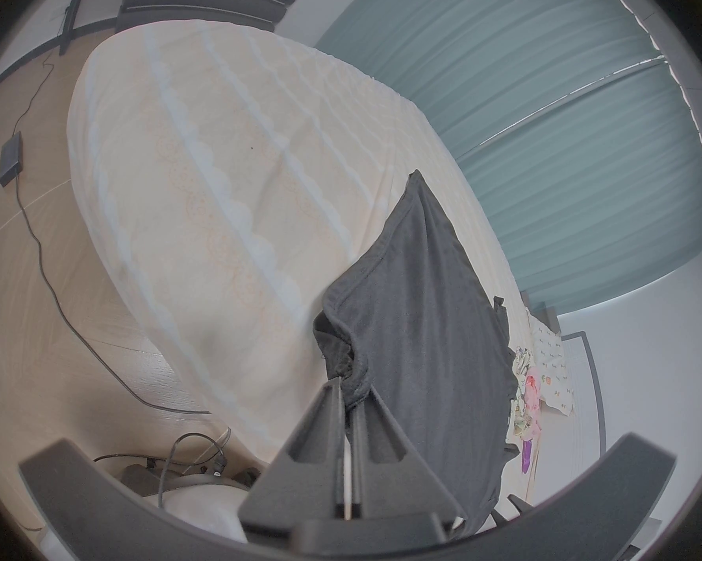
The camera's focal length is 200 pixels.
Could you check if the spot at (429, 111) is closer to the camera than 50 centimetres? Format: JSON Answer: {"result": false}
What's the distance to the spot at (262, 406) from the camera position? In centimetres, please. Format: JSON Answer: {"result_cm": 10.3}
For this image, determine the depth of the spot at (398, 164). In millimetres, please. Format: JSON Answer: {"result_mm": 334}
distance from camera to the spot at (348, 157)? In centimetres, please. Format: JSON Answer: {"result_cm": 23.2}
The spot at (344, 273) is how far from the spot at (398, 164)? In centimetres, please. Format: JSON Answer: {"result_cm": 28.1}
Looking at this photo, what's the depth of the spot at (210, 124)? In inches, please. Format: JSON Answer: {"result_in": 4.6}
